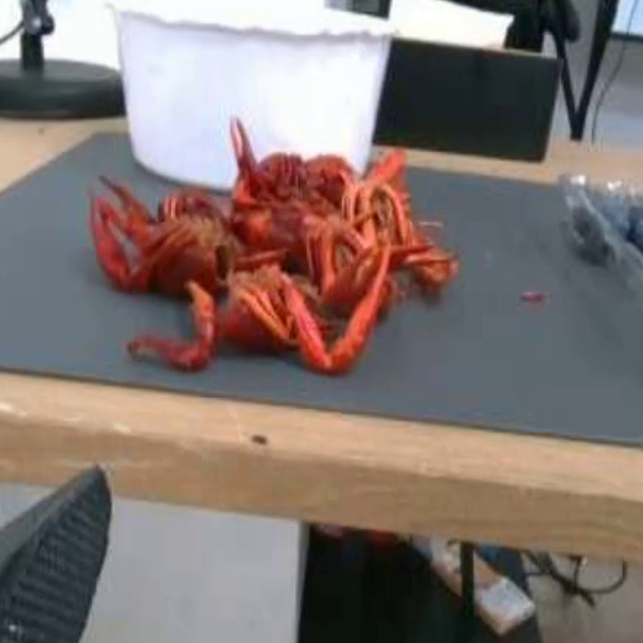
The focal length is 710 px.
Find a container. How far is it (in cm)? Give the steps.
Position in the image: (300, 73)
Opposite edges: (126, 97), (379, 97)
Apparent size = 379 − 126 = 253 px
Actual size ≈ 18.5 cm
Distance from the camera = focal length × actual size ÷ apparent size = 710 × 18.5 ÷ 253 = 51.9 cm
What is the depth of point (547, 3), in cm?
178.1
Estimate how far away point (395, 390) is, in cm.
29.6
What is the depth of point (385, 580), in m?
1.336
